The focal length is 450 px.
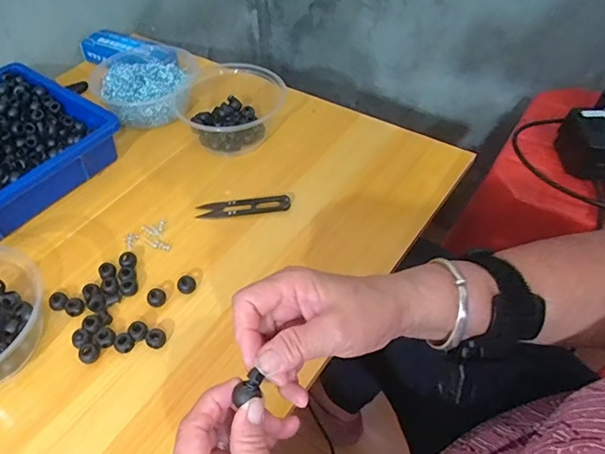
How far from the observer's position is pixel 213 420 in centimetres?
25.3

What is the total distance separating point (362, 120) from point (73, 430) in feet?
1.572

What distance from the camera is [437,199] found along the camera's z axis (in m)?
0.520

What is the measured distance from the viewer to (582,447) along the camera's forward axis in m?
0.249

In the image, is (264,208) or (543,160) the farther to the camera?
(543,160)

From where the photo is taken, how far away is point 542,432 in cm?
29.4

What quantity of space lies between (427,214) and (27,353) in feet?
1.374

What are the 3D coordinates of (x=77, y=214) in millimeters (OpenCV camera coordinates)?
(-259, -14, 478)

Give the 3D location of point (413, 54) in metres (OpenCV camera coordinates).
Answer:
(0.202, -0.330, 0.925)

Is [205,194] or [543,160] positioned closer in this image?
[205,194]

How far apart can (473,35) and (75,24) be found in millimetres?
676

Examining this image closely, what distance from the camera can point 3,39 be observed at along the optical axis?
57.4cm

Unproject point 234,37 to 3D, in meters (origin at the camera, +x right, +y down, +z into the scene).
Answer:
(-0.156, -0.414, 0.983)

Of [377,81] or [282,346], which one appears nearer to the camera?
[282,346]

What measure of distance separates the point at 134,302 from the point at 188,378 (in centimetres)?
9.7

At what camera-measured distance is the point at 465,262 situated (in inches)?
12.83

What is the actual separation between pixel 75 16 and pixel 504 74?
74.3cm

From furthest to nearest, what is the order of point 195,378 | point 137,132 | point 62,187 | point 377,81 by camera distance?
point 377,81 → point 137,132 → point 62,187 → point 195,378

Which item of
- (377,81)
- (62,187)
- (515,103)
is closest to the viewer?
(62,187)

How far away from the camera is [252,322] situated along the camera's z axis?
10.74 inches

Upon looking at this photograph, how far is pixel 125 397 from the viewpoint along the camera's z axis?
348mm

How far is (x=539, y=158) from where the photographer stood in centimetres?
63.2

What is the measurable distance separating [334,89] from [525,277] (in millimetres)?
836
